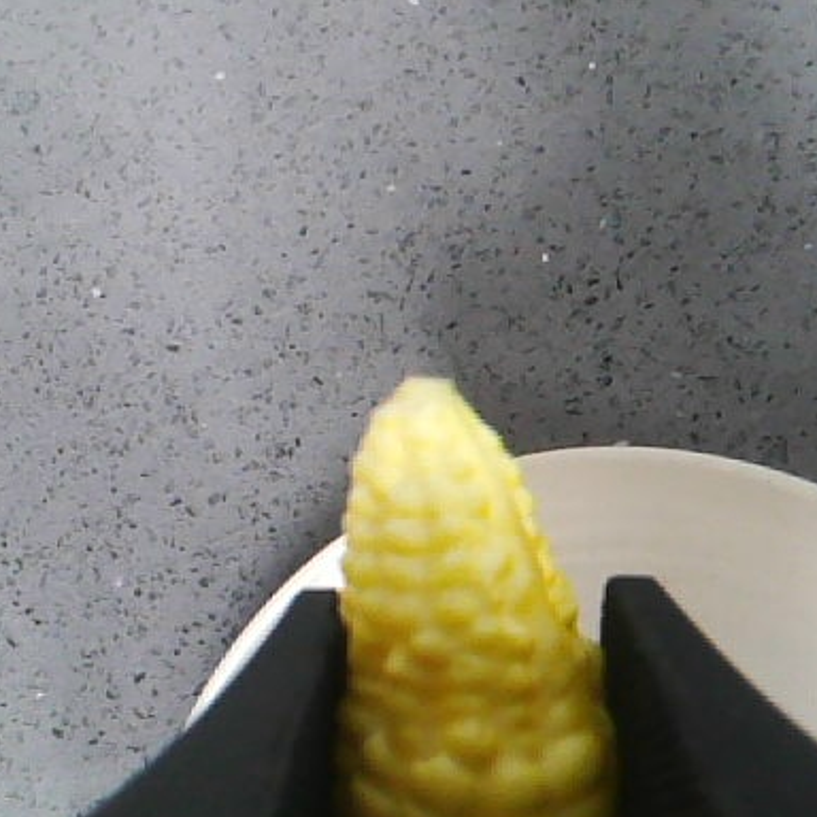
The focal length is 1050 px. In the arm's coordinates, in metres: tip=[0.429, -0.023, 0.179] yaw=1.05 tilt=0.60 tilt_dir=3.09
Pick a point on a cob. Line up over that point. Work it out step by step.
Cob: pixel (477, 773)
Where the gripper would land: (614, 602)
Offset right in the picture ≈ 0.007 m (as if seen from straight overhead; perspective puts the point's pixel left of the landing spot)
Offset up in the picture ≈ -0.009 m
Picture right, in the arm's axes = (cos(yaw), sin(yaw)) = (cos(1.05), sin(1.05)) = (0.498, 0.867)
Picture up, in the arm's axes = (-sin(yaw), cos(yaw)) = (-0.867, 0.498)
Move = offset right × picture right + offset up × picture up = 0.007 × (0.498, 0.867) + (-0.009) × (-0.867, 0.498) = (0.011, 0.002) m
Goal = tip + move = (0.429, -0.023) + (0.011, 0.002) = (0.440, -0.021) m
Length of the move = √(0.011² + 0.002²) = 0.011 m
Lined up already (within 0.02 m)? 0.011 < 0.02, so yes
